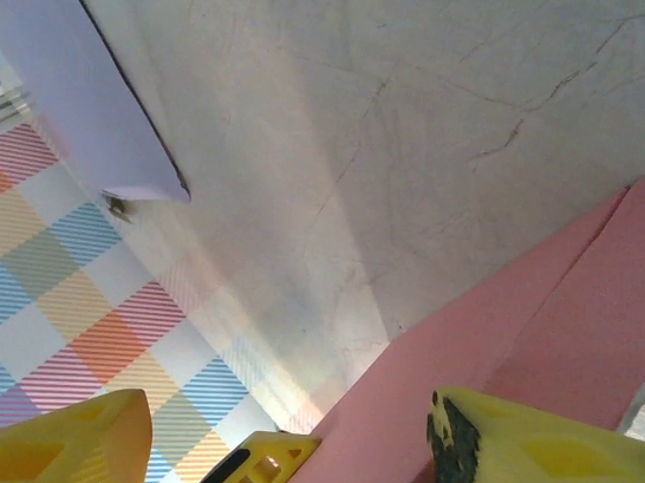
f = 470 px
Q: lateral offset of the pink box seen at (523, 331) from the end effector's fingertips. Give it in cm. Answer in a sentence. The lateral shift required before the jaws line up with the pink box seen at (523, 331) is 6.4 centimetres right.
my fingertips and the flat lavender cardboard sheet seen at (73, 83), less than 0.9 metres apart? Yes
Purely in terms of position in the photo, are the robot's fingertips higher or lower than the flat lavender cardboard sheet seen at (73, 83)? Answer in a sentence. In the photo, the robot's fingertips appear lower than the flat lavender cardboard sheet seen at (73, 83).
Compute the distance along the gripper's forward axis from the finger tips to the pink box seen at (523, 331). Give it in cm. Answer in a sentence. Moving straight along its axis, the tool tip reaches the level of the pink box seen at (523, 331) after 3.4 centimetres.
